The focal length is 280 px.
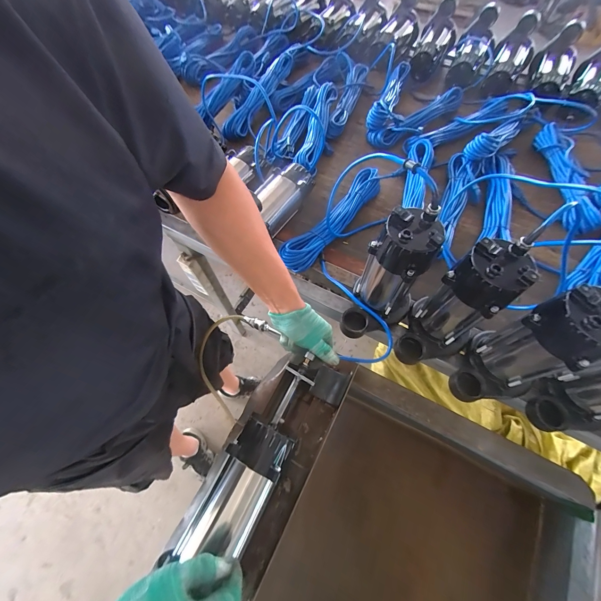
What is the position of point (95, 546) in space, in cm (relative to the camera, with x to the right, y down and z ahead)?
(-79.9, 96.2, 110.2)

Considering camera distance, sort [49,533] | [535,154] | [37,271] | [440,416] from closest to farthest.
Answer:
[37,271]
[440,416]
[535,154]
[49,533]

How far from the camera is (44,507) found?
1.080 meters

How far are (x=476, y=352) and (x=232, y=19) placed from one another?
4.600 feet

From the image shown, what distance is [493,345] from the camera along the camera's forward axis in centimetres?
48.4

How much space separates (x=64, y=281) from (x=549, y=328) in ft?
1.712

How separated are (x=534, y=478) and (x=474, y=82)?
104.5 cm

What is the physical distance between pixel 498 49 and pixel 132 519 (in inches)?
80.72

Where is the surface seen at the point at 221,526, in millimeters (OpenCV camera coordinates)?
(-117, 332, 414)

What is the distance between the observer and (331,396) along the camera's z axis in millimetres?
509

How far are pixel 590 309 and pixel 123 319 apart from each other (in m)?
0.531

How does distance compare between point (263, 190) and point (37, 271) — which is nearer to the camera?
point (37, 271)

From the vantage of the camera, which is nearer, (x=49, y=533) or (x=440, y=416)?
(x=440, y=416)

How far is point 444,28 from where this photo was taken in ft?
3.070

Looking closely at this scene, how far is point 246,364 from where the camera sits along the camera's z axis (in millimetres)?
1340

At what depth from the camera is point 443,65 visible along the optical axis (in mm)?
937

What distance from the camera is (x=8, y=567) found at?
3.395 feet

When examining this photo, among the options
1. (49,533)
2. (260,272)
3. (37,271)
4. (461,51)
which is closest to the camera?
(37,271)

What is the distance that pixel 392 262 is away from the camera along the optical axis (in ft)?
1.406

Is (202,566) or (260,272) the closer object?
(202,566)

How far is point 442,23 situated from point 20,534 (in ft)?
7.761

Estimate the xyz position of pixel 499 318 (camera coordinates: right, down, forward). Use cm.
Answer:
(42.1, 3.8, 59.7)

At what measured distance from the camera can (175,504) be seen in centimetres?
109.5
